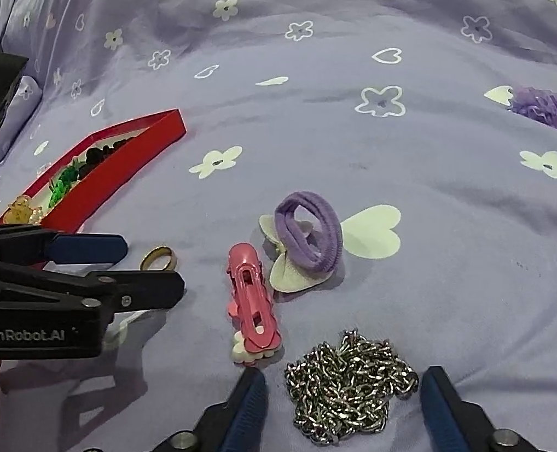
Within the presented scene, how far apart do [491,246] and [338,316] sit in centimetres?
8.3

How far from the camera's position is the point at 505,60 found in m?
0.311

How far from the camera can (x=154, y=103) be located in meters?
0.447

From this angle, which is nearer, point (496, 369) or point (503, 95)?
point (496, 369)

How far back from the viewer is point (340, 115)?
0.269 meters

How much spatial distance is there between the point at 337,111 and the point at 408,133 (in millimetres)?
70

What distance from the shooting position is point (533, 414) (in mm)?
72

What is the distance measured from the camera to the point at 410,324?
11.9 centimetres

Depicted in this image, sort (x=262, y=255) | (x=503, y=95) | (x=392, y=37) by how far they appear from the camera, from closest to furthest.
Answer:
(x=262, y=255) < (x=503, y=95) < (x=392, y=37)

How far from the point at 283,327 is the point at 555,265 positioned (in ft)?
0.429

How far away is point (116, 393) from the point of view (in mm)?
123

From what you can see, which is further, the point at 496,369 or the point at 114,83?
the point at 114,83

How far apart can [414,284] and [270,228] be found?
7.4cm

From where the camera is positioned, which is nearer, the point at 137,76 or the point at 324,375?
the point at 324,375

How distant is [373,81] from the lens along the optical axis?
0.311 meters

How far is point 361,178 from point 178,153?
0.179m

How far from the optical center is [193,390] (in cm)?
11.9

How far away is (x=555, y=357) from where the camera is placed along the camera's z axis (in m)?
0.083

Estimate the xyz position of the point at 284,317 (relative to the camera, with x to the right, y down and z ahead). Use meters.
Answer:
(0.002, 0.038, 0.136)

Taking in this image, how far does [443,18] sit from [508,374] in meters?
0.451

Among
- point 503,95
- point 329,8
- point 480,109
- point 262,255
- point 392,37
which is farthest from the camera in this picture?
point 329,8

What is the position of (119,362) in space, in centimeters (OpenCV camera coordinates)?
(-7.7, 5.9, 13.6)

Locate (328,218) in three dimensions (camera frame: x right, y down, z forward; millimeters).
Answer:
(22, -3, 149)
